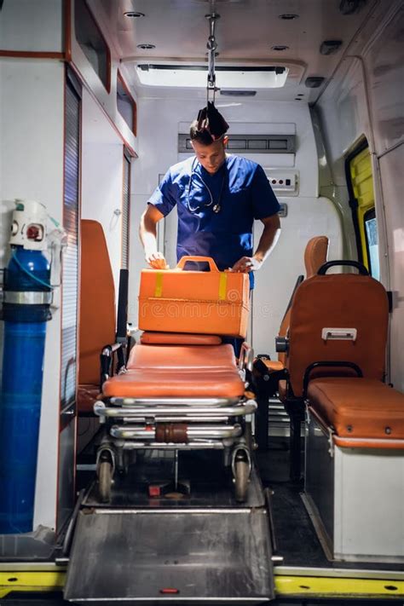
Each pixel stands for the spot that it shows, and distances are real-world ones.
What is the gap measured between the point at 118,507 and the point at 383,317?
2074 mm

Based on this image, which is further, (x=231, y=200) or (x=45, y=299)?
(x=231, y=200)

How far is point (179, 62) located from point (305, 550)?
4.07 m

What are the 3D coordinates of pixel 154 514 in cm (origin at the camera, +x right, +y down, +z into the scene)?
(-23, 101, 314)

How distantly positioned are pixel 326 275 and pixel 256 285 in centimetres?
266

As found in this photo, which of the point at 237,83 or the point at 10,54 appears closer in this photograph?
the point at 10,54

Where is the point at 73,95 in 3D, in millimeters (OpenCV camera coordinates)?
(-709, -1149, 3621)

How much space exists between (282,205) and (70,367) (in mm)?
3846

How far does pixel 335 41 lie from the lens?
4941mm

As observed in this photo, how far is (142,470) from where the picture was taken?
12.5 feet

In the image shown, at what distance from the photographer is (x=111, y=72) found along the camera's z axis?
518cm

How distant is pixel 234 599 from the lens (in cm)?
272

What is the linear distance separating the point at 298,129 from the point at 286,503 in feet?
13.9

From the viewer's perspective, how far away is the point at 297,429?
171 inches

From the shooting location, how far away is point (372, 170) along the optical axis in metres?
5.02

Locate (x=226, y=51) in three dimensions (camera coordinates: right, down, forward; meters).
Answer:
(0.19, -2.01, 5.25)

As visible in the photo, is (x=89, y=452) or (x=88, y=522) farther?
(x=89, y=452)

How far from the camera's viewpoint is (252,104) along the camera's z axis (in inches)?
271

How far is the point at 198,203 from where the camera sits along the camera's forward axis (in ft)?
15.6

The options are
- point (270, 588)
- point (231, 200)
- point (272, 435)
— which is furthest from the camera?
point (272, 435)

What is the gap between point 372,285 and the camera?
4.21 m

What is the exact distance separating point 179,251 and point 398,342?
1.70 m

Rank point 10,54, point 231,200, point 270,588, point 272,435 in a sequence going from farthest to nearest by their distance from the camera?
point 272,435 → point 231,200 → point 10,54 → point 270,588
